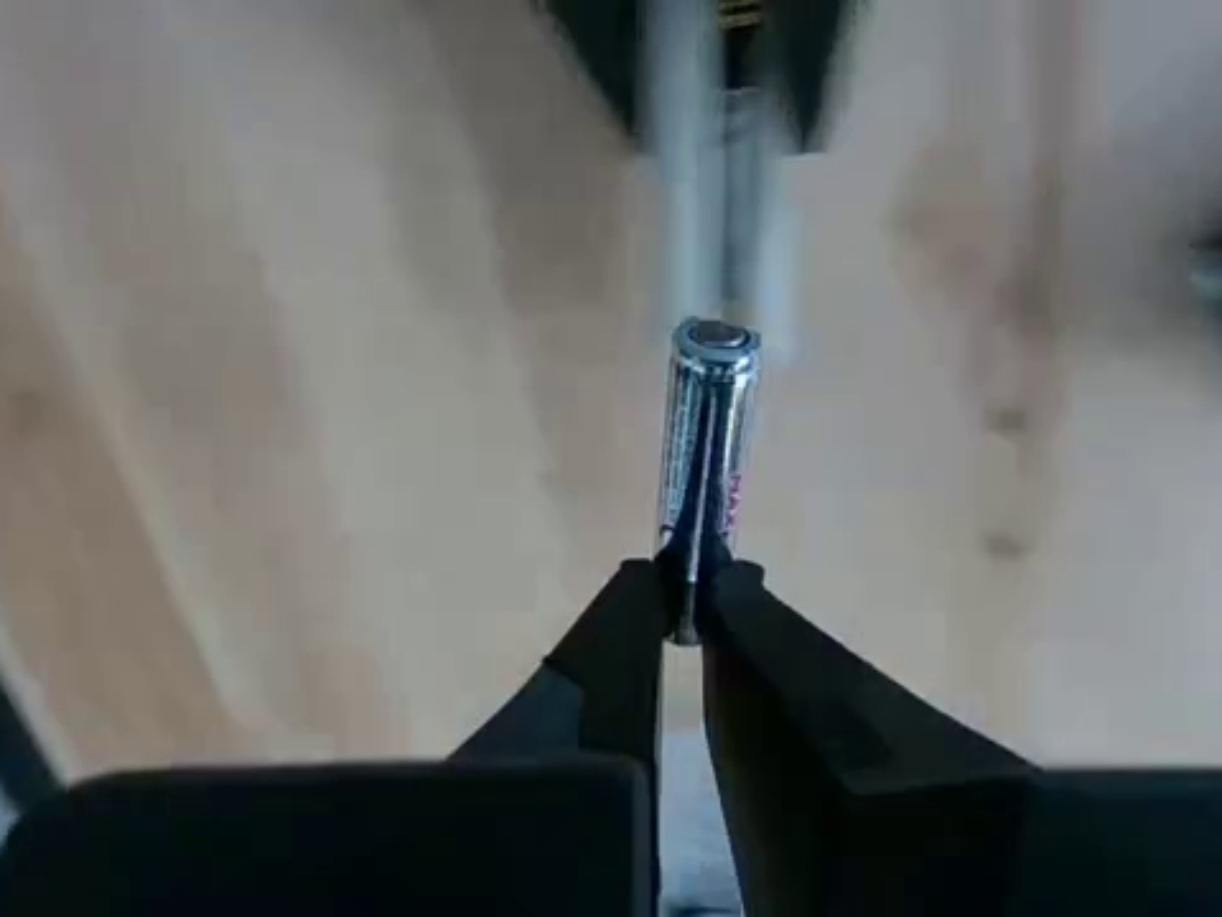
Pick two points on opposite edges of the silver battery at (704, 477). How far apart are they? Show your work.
Real span ~ 3.8 cm
Endpoints: (689, 644), (719, 322)
Span in the image = sqrt((719 - 689)**2 + (644 - 322)**2) = 323 px
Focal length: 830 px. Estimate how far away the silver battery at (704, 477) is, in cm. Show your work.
Distance = focal length * real span / span in the image = 830 * 3.8 / 323 = 9.8 cm
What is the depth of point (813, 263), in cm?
14.3
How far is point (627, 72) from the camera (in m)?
0.116
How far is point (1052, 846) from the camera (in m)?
0.036
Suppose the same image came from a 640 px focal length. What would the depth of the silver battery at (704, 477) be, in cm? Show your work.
Distance = focal length * real span / span in the image = 640 * 3.8 / 323 = 7.5 cm
